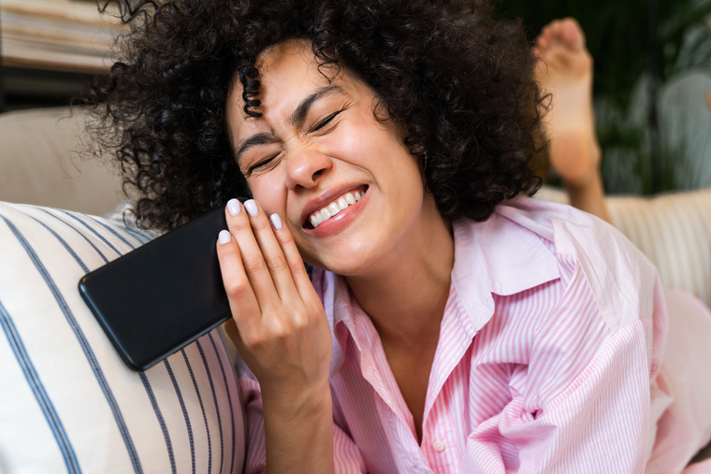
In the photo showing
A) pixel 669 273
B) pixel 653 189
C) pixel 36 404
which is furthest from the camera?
pixel 653 189

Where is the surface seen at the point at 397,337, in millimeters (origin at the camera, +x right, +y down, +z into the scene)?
(60, 144, 990)

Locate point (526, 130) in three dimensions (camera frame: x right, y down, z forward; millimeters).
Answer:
(262, -163, 1047)

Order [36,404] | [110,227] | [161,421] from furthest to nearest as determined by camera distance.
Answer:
[110,227] → [161,421] → [36,404]

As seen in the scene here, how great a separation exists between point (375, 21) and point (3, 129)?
2.02 ft

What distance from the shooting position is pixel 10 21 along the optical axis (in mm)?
1415

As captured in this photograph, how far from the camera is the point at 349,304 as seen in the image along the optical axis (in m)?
0.95

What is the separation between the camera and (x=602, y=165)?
2.74 m

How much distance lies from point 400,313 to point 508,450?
0.75ft

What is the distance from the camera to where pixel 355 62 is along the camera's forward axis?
2.78 ft

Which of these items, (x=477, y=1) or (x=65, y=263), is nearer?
(x=65, y=263)

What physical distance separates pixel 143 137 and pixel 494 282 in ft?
1.70

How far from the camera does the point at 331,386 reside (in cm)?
98

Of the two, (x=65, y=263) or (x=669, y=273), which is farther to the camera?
(x=669, y=273)

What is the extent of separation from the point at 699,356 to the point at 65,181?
111cm

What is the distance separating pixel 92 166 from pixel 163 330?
25.7 inches

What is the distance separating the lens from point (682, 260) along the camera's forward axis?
1.48 meters

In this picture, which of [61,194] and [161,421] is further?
[61,194]

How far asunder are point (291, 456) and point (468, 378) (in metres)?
0.25

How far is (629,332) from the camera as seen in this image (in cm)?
75

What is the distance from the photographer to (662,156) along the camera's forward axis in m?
2.70

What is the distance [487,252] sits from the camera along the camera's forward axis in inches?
35.7

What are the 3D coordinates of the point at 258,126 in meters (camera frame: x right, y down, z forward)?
(-0.11, -0.13, 0.79)
